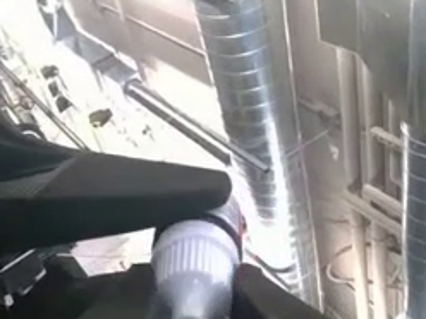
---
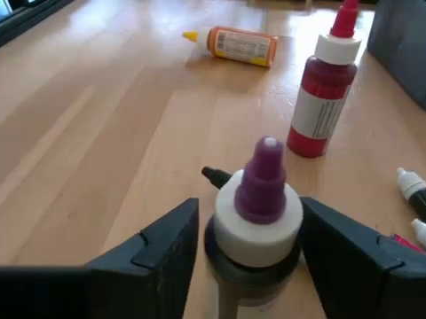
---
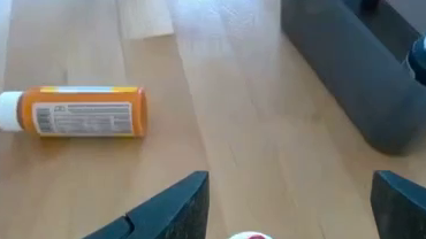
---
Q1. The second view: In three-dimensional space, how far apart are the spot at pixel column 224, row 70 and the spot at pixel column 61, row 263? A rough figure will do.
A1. 0.3m

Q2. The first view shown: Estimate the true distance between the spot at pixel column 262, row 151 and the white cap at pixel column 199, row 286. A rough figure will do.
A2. 3.0m

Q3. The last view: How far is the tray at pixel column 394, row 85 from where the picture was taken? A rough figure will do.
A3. 0.2m

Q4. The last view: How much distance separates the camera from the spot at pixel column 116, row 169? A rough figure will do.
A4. 0.3m

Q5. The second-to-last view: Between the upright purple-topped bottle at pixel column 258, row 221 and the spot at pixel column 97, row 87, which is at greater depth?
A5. the spot at pixel column 97, row 87

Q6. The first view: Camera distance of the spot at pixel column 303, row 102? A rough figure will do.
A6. 3.1m

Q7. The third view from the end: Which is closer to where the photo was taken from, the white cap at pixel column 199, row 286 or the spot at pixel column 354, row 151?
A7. the white cap at pixel column 199, row 286

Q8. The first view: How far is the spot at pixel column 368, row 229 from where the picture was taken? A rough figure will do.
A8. 3.2m

